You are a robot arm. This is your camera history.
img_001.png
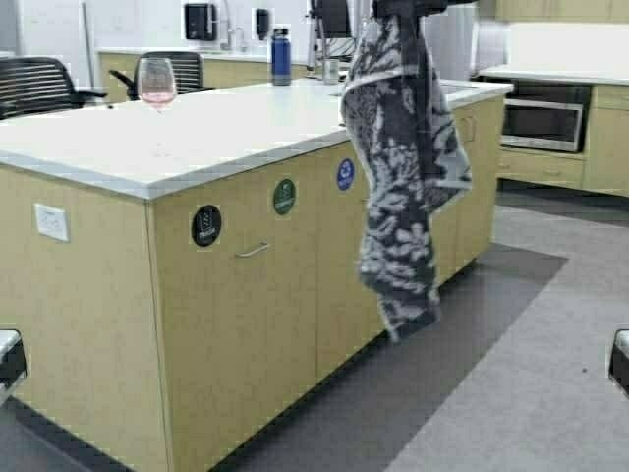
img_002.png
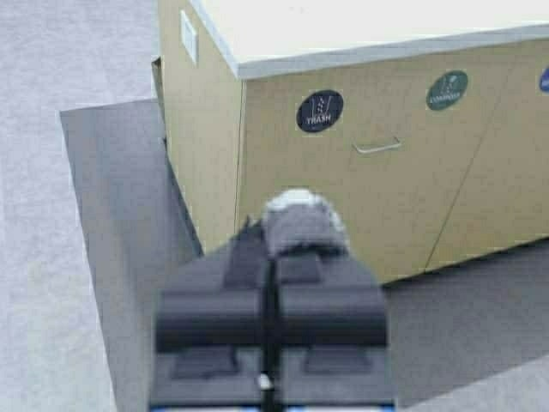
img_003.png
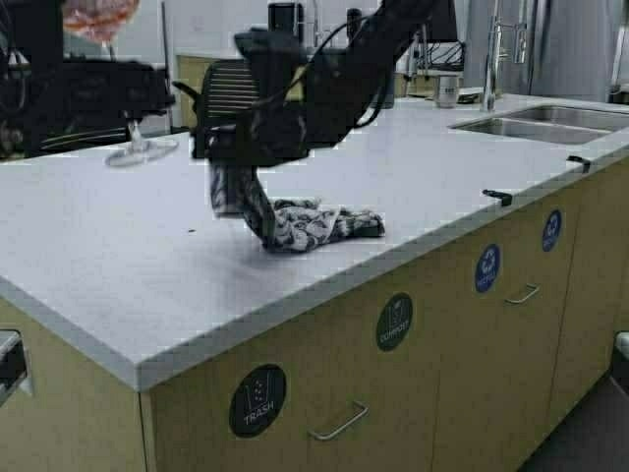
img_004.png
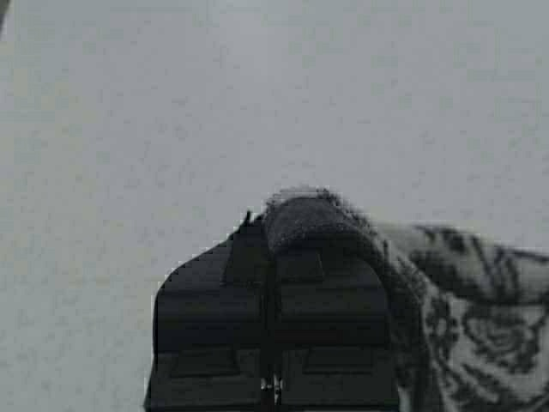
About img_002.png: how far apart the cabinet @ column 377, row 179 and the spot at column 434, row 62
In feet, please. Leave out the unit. 1.0
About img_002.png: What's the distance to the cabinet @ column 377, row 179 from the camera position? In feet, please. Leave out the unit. 4.0
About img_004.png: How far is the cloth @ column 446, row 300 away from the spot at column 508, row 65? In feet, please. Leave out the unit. 0.7
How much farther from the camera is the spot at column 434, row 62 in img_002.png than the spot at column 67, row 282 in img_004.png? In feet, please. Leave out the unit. 2.3
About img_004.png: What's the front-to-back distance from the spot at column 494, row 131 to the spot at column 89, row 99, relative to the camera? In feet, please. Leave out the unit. 0.3
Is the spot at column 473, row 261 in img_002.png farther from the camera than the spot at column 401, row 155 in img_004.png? Yes.
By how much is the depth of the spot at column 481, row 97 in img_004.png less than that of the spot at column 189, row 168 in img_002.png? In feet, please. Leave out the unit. 3.6
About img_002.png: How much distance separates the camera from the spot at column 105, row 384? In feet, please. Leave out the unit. 4.4
